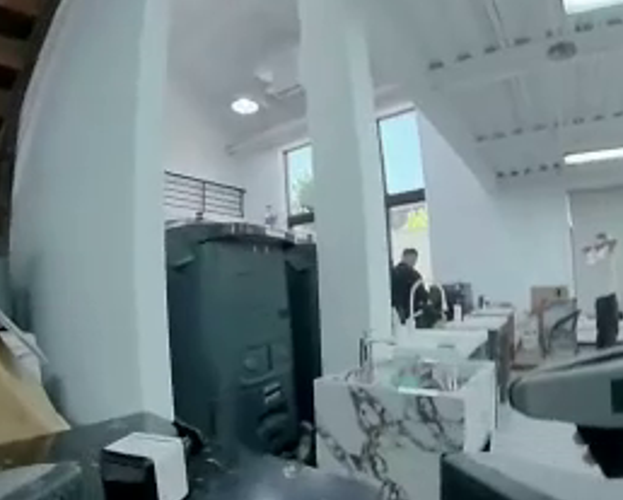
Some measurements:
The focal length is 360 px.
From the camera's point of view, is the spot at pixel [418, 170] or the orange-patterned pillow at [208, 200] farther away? No orange-patterned pillow in view, so I can't say.
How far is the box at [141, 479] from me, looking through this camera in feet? About 0.9 ft from the camera.
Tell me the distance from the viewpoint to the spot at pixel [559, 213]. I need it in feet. 17.2 ft, roughly.
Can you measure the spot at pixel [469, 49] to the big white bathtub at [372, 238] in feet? I don't see a big white bathtub.
